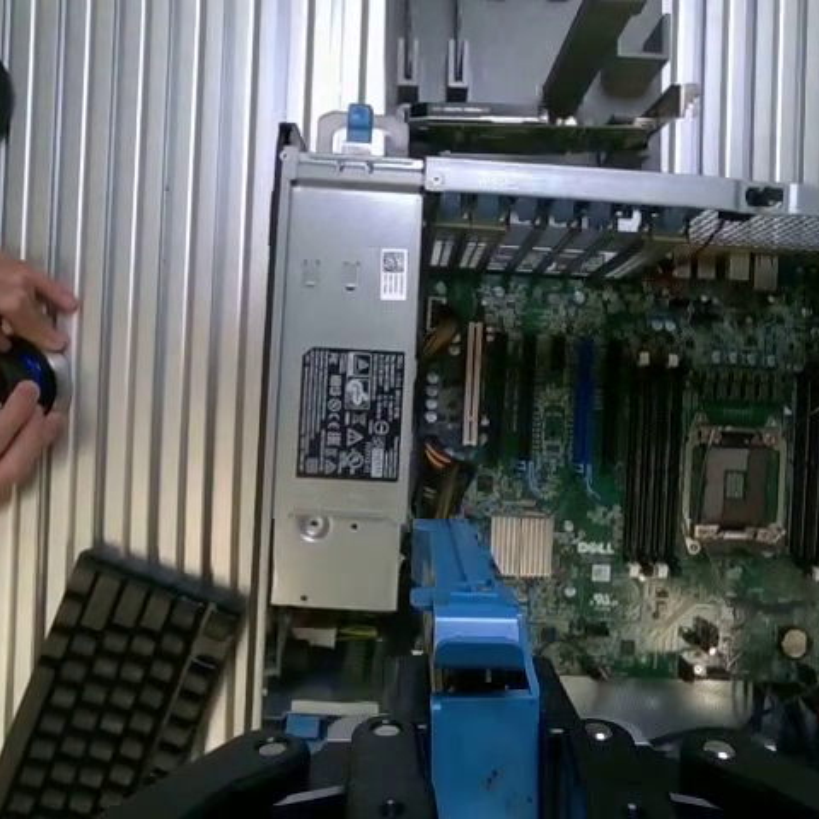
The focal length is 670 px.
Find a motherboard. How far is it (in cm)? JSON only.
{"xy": [645, 446], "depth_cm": 48.4}
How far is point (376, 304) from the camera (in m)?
0.331
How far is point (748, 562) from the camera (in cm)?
48.8
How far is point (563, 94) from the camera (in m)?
0.473
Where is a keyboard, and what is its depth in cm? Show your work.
Pixel: (118, 681)
Edges: (32, 674), (200, 740)
Apparent size = sqrt((200 - 32)^2 + (740 - 674)^2) = 180 px
Physical size ≈ 12.3 cm
Depth = focal length * physical size / apparent size = 670 * 12.3 / 180 = 45.8 cm
